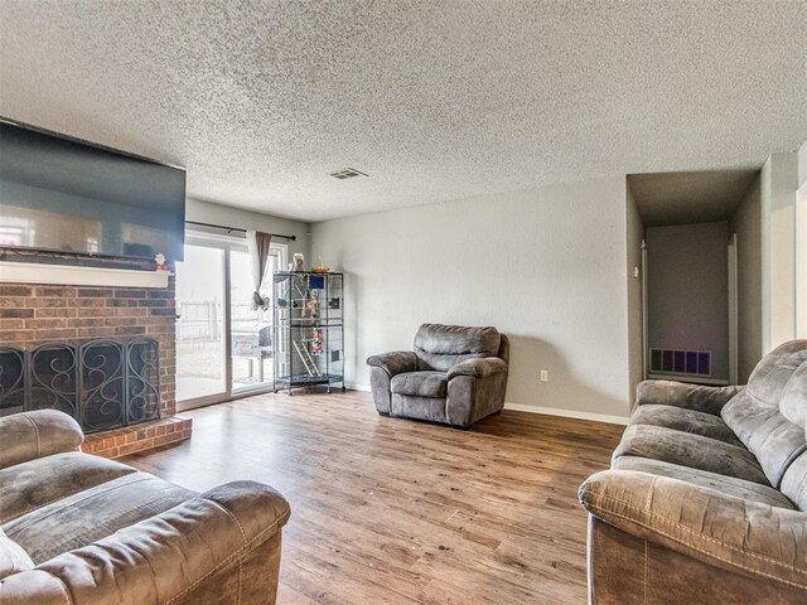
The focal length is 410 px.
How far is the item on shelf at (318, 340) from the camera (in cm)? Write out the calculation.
Opposite edges: (317, 327), (316, 355)
Physical size ≈ 38.8 cm
Apparent size = √((317 - 316)² + (355 - 327)²) = 28 px
Depth = focal length × physical size / apparent size = 410 × 38.8 / 28 = 568.1 cm
